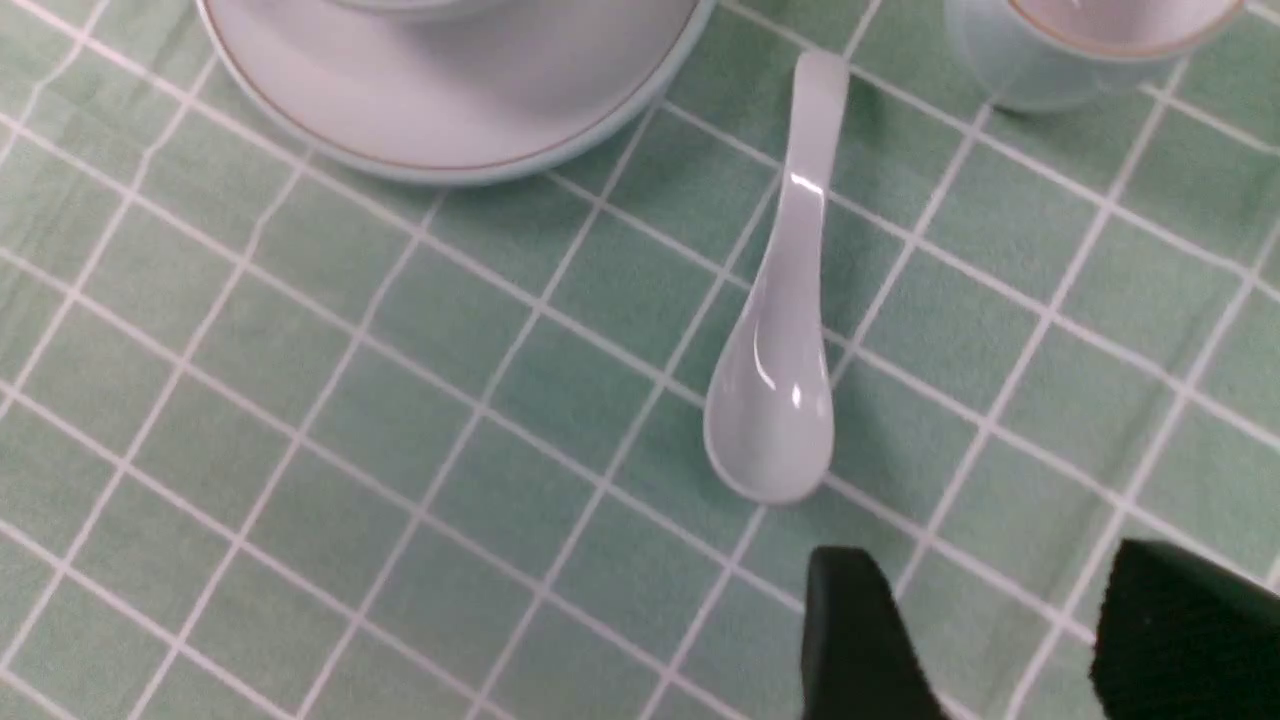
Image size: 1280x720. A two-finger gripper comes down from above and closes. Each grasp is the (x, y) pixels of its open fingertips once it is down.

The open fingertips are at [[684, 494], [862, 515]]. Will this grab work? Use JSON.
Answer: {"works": false, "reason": "slips"}

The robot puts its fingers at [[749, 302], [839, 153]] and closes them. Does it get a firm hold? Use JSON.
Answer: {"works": false, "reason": "too_narrow"}

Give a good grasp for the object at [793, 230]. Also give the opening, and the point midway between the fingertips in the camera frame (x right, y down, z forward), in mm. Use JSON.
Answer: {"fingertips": [[715, 273], [850, 279]], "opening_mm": 44, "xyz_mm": [40, -33, 296]}

